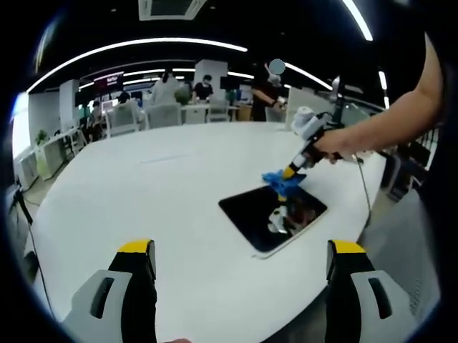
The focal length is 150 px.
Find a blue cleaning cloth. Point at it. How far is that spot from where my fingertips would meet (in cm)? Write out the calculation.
Where the fingertips would meet: pixel (233, 232), depth ~ 12.4 cm
Blue cleaning cloth: pixel (283, 187), depth ~ 38.1 cm
Ahead = object depth - fingertip depth = 38.1 - 12.4 = 25.7 cm
Right of the fingertips ~ 12.4 cm
Down from the fingertips ~ -1.6 cm
Distance = sqrt(ahead**2 + right**2 + down**2) = sqrt(25.7**2 + 12.4**2 + (-1.6)**2) = 28.6 cm
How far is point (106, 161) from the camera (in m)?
0.476
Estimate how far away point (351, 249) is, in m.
0.075
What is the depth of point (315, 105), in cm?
119.8
